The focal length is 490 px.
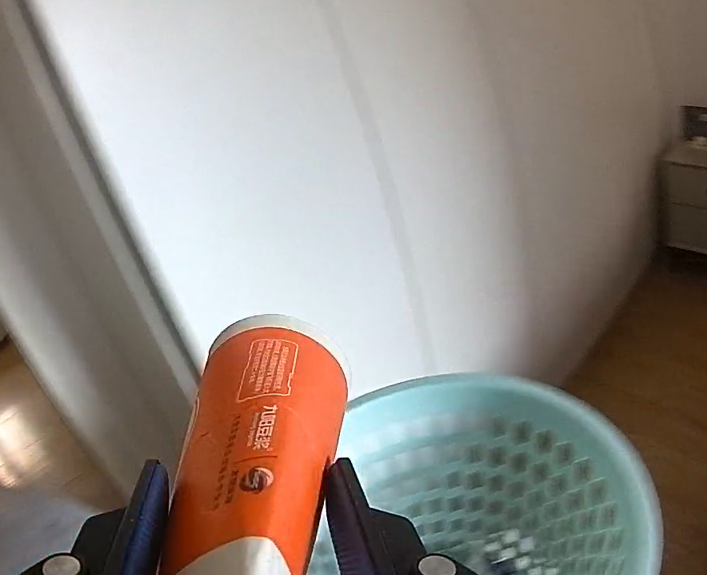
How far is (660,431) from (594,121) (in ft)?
2.583

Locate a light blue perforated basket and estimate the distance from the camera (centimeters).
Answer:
(557, 477), 31.4 centimeters

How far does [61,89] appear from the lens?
15.13 inches

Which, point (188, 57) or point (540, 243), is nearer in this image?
point (188, 57)

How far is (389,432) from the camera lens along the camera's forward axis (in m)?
0.352

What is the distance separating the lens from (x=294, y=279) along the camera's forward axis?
23.30 inches

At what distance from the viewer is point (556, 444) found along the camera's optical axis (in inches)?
12.13

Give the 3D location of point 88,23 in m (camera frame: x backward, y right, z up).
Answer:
(-0.375, -0.234, 0.266)

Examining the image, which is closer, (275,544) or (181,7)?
(275,544)

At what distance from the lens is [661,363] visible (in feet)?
4.019

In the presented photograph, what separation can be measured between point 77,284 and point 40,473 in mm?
1190

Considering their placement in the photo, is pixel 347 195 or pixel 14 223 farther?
pixel 14 223

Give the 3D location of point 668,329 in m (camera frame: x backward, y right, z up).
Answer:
(-1.343, 1.021, -0.090)

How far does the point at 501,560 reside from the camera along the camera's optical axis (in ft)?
1.180

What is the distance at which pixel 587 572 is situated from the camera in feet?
0.866

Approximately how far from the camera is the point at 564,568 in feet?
0.987

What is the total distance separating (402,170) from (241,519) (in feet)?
2.139

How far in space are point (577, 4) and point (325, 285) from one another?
109.4 cm
